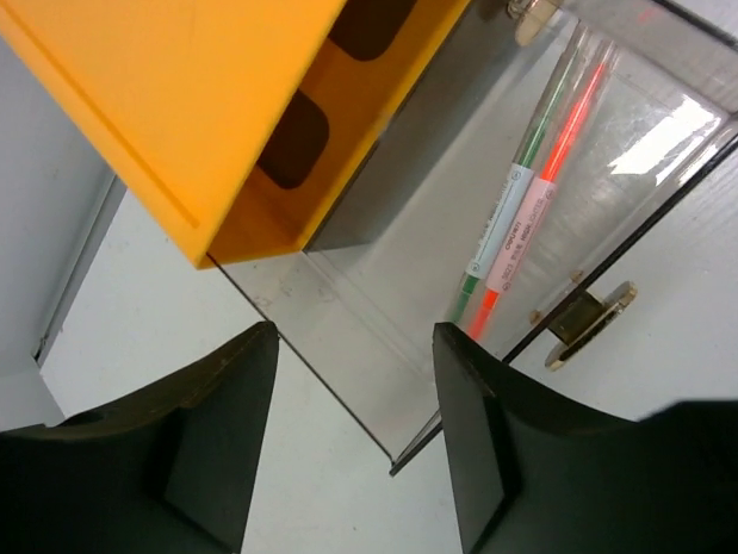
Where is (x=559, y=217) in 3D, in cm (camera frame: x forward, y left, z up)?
(26.1, -10.8, 3.4)

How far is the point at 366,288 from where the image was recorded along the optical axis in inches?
12.98

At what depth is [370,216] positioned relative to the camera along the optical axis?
0.925ft

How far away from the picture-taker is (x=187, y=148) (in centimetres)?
18.5

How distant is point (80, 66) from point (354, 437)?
286mm

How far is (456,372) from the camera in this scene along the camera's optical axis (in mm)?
110

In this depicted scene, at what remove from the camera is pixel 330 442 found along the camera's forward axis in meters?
0.36

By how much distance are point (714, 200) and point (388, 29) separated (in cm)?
17.8

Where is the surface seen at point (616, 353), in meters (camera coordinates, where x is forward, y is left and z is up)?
(0.255, -0.137, -0.042)

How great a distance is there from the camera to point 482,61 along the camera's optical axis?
0.24 meters

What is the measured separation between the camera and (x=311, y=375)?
364 millimetres

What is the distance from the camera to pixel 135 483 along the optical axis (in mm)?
63

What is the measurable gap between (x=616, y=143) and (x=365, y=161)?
0.438 ft

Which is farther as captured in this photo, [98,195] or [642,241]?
[98,195]

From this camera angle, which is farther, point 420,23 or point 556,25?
point 556,25

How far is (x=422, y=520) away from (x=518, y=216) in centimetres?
24.8

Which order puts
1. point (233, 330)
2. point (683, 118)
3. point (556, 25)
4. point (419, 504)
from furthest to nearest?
point (233, 330), point (419, 504), point (556, 25), point (683, 118)
